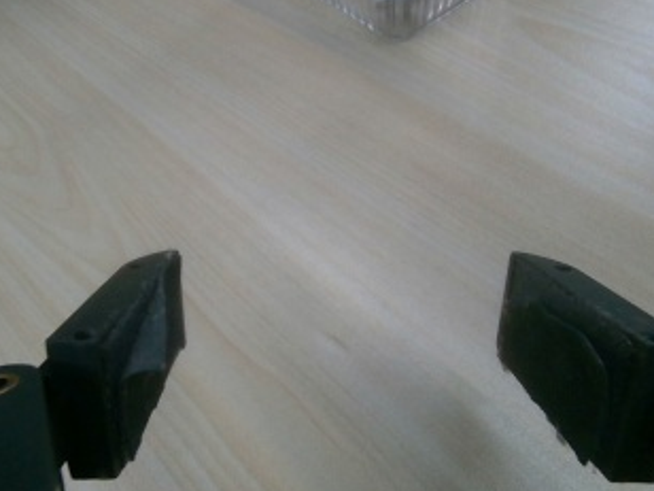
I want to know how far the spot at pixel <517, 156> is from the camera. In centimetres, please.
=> 17.1 cm
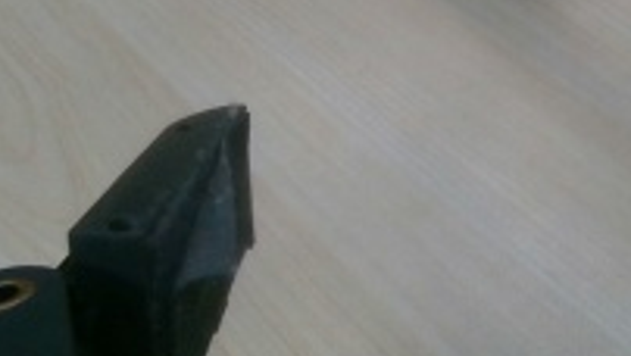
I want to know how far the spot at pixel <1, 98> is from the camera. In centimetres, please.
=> 23.9 cm
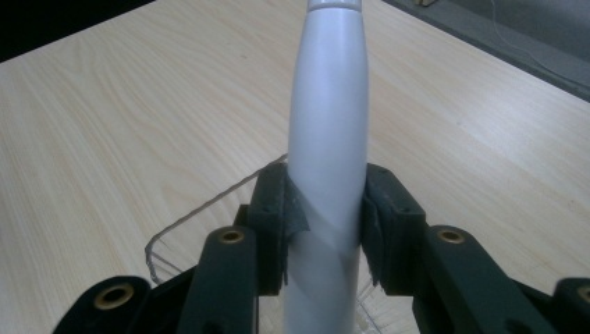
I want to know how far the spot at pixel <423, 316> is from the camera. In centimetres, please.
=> 7.0 cm
